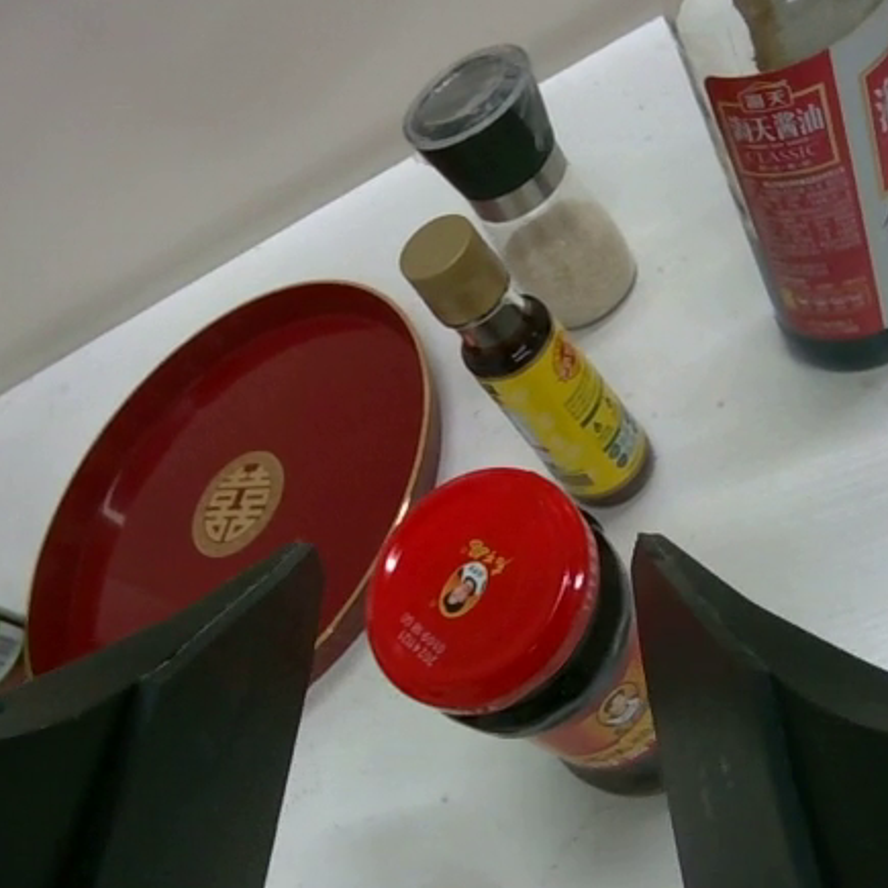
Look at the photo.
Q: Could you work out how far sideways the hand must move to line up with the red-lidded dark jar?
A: Right 0.005 m.
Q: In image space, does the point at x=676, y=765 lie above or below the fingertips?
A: Below.
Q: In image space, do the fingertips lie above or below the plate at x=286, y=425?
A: Below.
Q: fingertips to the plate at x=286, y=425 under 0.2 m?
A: No.
